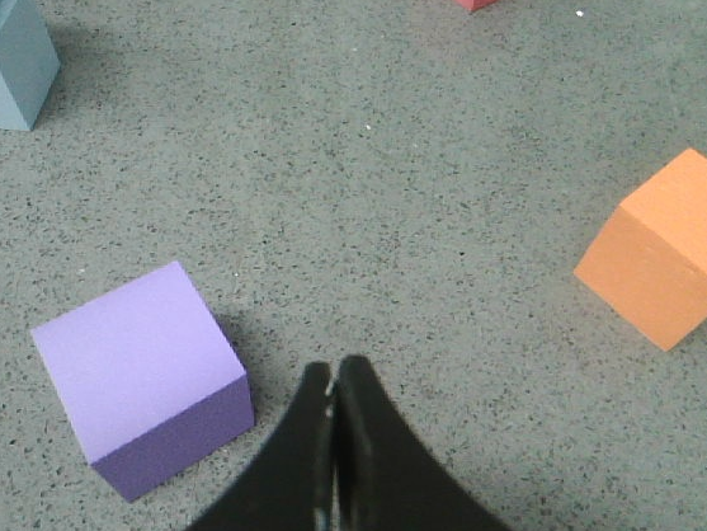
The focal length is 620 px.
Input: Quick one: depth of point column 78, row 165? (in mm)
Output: 355 mm
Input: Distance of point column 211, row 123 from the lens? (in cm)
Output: 38 cm
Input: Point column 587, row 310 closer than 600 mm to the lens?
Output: Yes
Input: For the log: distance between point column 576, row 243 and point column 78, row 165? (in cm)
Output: 29 cm
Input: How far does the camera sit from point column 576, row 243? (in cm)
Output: 35 cm
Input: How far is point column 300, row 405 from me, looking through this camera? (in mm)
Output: 96 mm
